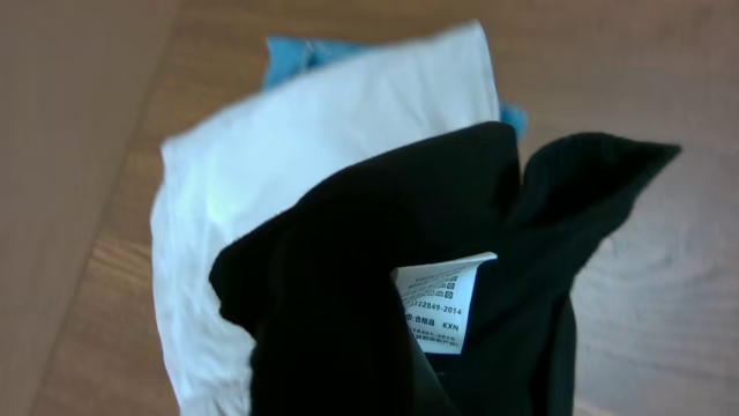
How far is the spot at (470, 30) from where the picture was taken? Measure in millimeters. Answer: Looks like 232 millimeters.
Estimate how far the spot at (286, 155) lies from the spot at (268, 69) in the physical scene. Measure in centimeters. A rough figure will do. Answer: Around 15 centimeters.
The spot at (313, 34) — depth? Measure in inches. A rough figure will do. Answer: I'd say 15 inches.
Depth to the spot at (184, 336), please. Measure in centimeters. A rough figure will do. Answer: Approximately 29 centimeters.
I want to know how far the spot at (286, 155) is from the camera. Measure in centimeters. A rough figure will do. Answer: 27 centimeters from the camera.
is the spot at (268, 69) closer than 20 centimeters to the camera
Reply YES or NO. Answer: NO.
